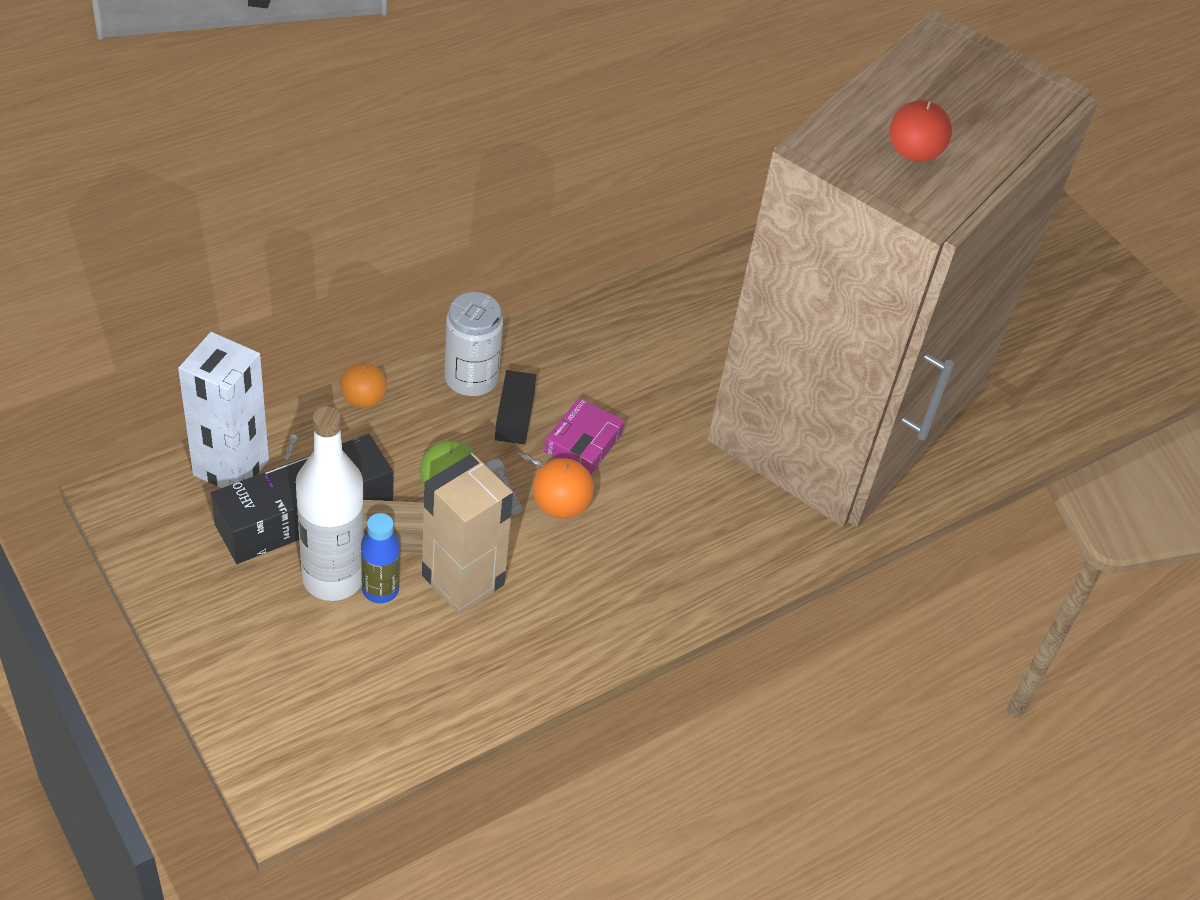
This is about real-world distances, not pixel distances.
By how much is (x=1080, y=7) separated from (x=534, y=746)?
2456mm

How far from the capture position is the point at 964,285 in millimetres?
1981

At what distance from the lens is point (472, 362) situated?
225.9 centimetres

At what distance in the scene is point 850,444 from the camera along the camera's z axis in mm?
2131

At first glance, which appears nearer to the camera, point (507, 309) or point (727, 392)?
point (727, 392)

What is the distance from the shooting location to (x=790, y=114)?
3809 millimetres

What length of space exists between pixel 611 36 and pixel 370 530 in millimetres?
2205

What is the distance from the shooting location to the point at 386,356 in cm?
324.3

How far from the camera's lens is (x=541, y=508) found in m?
2.18

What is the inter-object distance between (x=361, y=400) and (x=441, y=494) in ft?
1.09

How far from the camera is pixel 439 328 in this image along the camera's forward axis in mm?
3301

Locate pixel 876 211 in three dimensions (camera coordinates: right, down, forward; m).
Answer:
(0.301, -0.260, 1.875)

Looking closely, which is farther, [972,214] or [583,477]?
[583,477]

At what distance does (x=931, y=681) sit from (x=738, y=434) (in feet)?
2.78

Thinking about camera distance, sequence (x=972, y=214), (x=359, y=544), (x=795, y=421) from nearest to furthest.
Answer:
(x=972, y=214)
(x=359, y=544)
(x=795, y=421)

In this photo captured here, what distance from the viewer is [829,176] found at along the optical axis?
6.239 ft

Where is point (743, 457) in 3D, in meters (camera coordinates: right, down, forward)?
(0.190, 0.010, 2.282)
